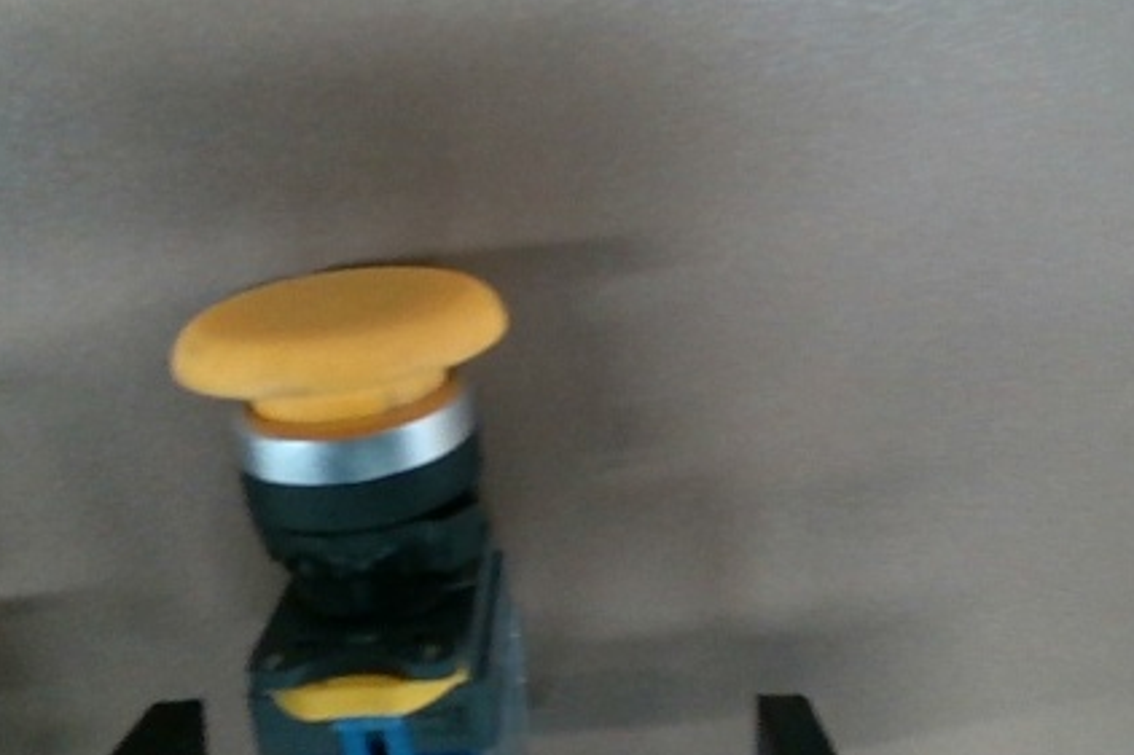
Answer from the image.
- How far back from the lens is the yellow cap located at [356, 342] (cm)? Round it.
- 12 cm.
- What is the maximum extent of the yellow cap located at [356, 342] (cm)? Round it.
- 4 cm.
